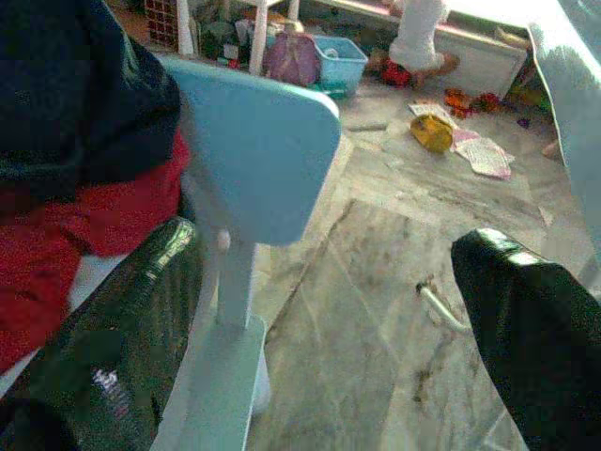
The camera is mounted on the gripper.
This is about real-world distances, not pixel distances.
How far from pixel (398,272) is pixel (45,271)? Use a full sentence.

Between pixel (45,271) and pixel (398,272), the distance is 38.2 inches.

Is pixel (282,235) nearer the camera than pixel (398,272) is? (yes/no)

yes

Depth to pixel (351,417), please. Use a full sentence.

The scene depth at pixel (351,417) is 31.7 inches.

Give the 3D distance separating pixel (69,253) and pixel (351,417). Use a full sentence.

Measured in 3D, the distance from pixel (69,253) to pixel (351,417) is 28.4 inches.

